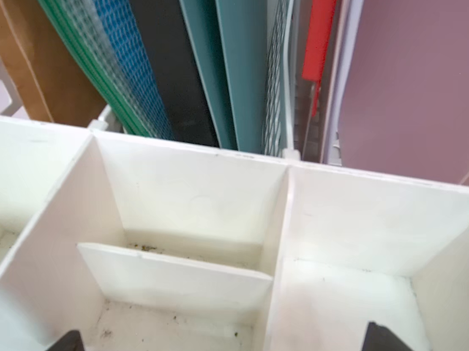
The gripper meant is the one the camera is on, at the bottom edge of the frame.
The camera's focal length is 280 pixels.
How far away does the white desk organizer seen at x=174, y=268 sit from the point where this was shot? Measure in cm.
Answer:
Close to 11.9 centimeters.
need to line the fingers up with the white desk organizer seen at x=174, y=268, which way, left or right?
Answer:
From what I can see, left.
